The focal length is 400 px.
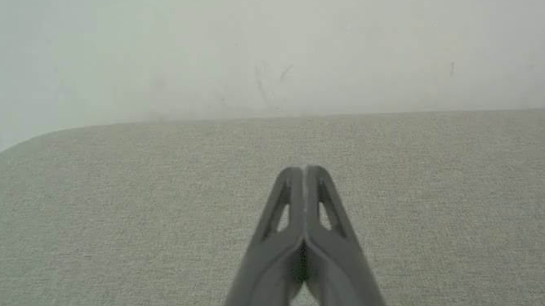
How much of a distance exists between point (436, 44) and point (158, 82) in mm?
380

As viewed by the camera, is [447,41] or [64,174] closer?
[64,174]

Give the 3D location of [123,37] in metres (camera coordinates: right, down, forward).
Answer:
(-0.195, -0.153, 0.538)

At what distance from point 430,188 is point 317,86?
280 mm

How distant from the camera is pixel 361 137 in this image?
1.203 ft

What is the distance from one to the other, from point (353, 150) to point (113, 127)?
0.27 meters

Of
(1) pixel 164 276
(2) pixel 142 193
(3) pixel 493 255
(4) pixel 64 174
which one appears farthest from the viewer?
(4) pixel 64 174

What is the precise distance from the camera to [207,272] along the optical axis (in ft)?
0.88

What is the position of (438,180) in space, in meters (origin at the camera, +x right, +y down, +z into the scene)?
(0.127, 0.022, 0.299)

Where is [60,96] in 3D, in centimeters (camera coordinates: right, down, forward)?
(-30.5, -8.2, 60.4)

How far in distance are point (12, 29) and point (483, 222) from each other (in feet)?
1.98

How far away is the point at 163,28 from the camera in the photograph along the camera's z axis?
525 mm

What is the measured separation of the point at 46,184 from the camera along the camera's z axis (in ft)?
1.25

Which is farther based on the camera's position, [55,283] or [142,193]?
[142,193]

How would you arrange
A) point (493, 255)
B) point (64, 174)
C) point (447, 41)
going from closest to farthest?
1. point (493, 255)
2. point (64, 174)
3. point (447, 41)

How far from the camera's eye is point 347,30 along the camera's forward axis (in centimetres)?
49.1

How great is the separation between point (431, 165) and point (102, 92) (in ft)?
1.55

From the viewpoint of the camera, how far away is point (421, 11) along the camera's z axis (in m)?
0.47

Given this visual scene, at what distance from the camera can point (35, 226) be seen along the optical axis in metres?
0.33

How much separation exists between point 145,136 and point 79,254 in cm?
15.3

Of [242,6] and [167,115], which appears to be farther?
[167,115]

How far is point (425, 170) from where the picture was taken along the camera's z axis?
12.34 inches

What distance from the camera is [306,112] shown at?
1.853 feet
